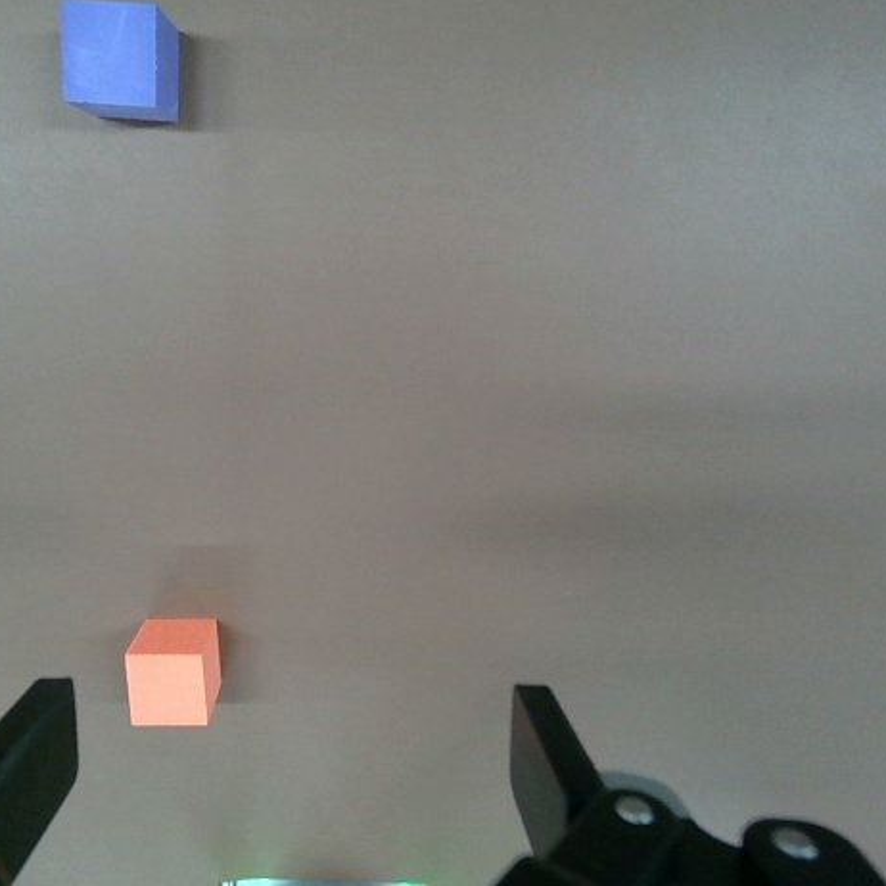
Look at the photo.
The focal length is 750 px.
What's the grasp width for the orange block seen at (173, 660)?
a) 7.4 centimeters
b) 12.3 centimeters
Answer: a
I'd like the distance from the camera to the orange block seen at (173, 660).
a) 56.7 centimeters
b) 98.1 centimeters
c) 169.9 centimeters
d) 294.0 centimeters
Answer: a
